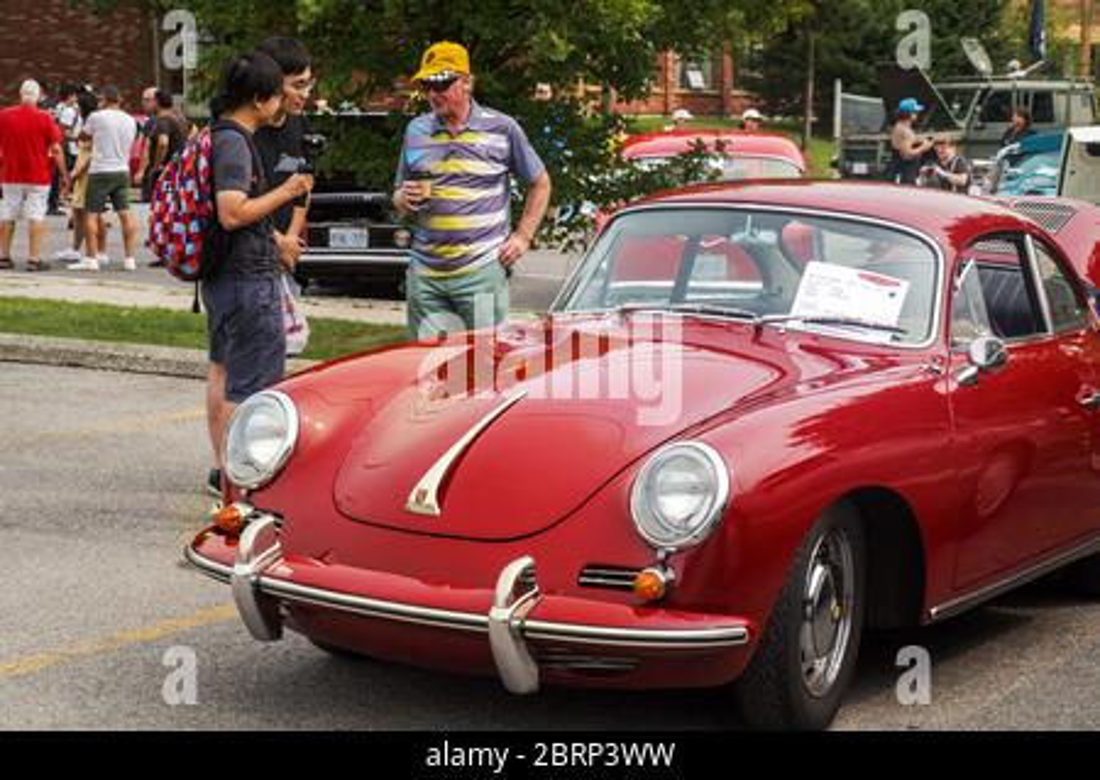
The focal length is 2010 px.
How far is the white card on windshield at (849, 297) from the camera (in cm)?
636.3
